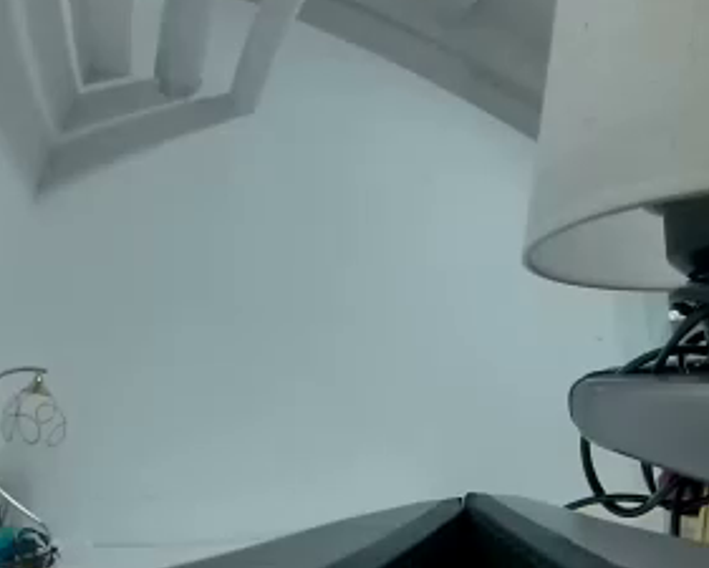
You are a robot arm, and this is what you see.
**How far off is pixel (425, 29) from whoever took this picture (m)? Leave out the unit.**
1.86

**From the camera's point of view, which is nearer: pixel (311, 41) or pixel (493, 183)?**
pixel (311, 41)

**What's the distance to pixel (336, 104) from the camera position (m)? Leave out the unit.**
1.35

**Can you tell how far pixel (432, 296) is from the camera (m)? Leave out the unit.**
1.31

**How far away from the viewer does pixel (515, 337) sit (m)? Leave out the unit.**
1.42

